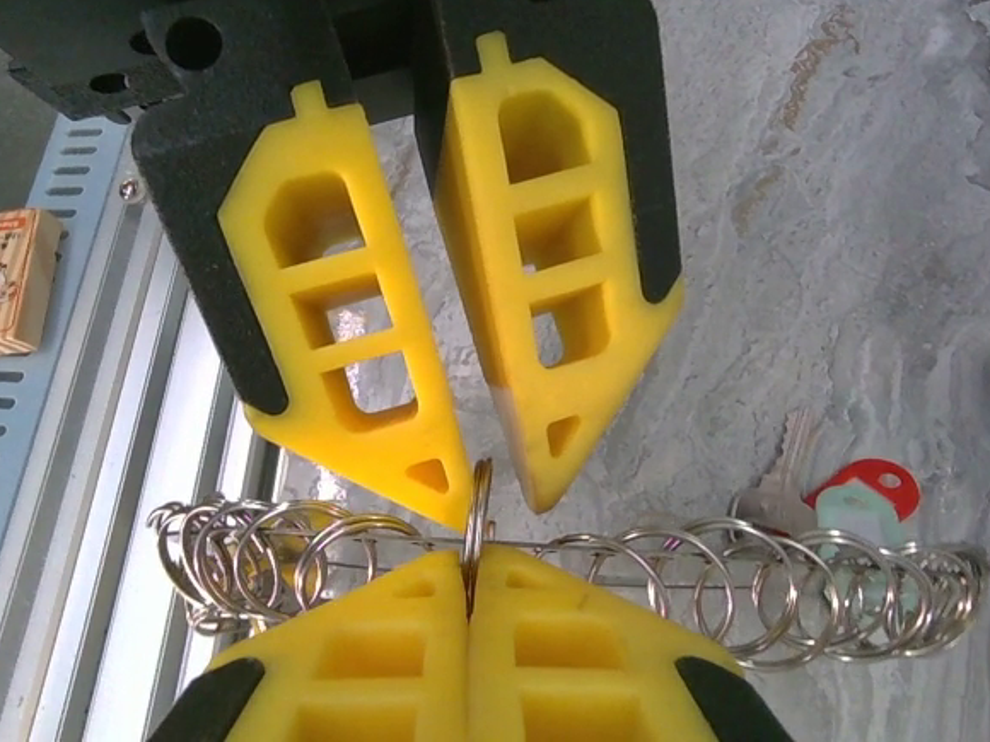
how far left-right is the red tag at (878, 473) relative to the hand
In inches, please.
=> right 5.2 in
The red tag at (878, 473) — depth? In inches, please.
=> 8.2 in
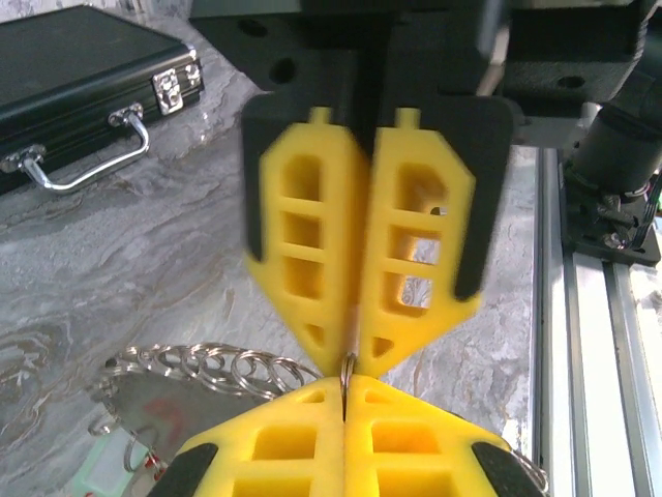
how far left-right is the black case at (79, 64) relative to the hand
In inches, please.
=> left 9.6 in
The black case — depth? In inches, please.
=> 14.6 in
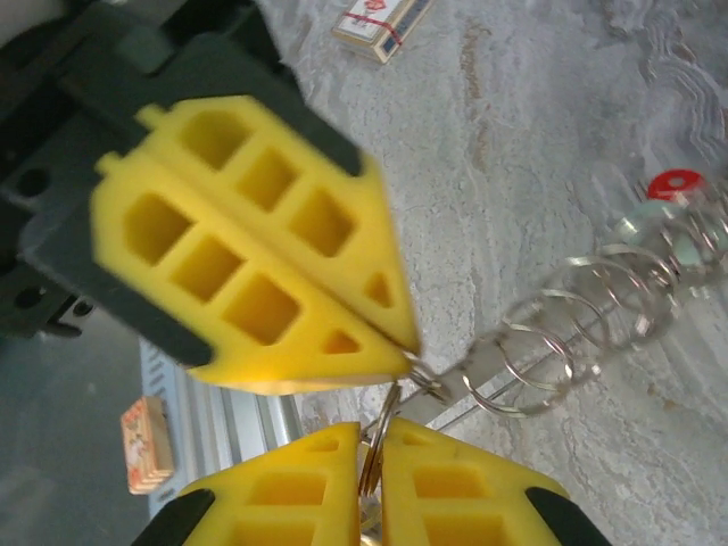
how far left-right is the red tag at (678, 181) relative to the hand
In inches, please.
=> right 5.4 in
The red tag at (678, 181) — depth? In inches, please.
=> 7.6 in
